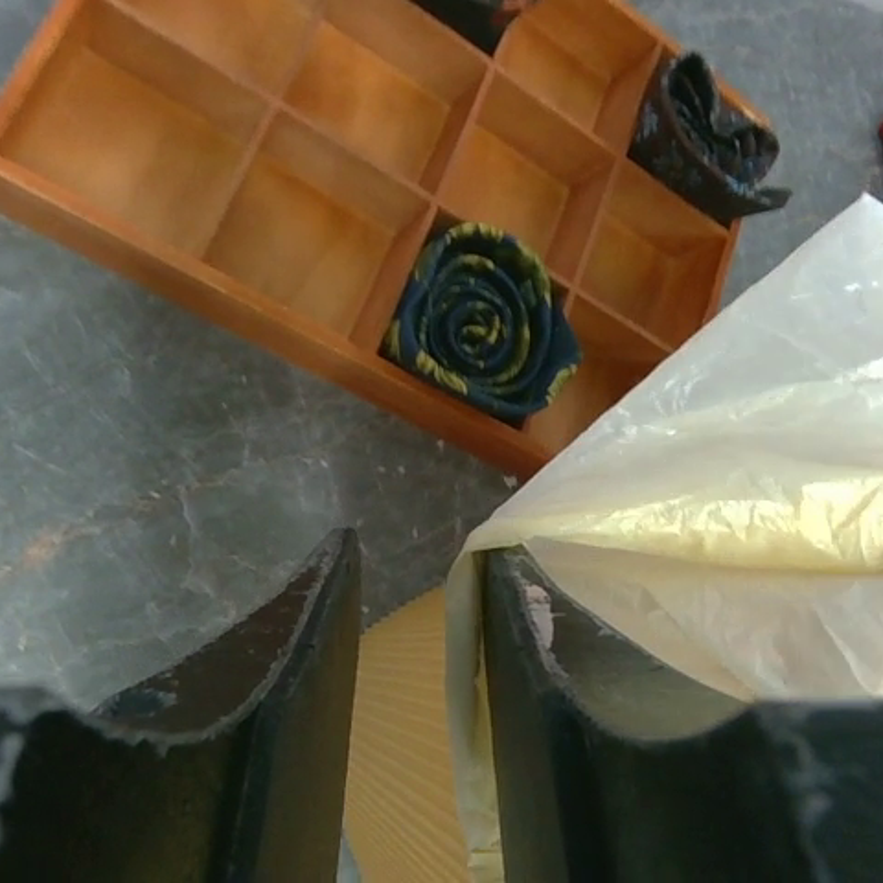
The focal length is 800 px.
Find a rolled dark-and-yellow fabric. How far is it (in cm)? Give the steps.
Pixel: (484, 322)
Endpoints: (408, 278), (577, 365)
Apparent span = sqrt((577 - 408)^2 + (365 - 278)^2) = 190 px
True span ≈ 8.7 cm
Depth = focal length * true span / apparent span = 800 * 8.7 / 190 = 36.6 cm
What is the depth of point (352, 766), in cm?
35.5
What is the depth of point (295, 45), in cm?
36.3
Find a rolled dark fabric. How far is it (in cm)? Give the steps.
Pixel: (703, 120)
Endpoints: (648, 88), (763, 212)
Apparent span = sqrt((763 - 648)^2 + (212 - 88)^2) = 169 px
True span ≈ 9.0 cm
Depth = focal length * true span / apparent span = 800 * 9.0 / 169 = 42.6 cm
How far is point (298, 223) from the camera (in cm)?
38.6
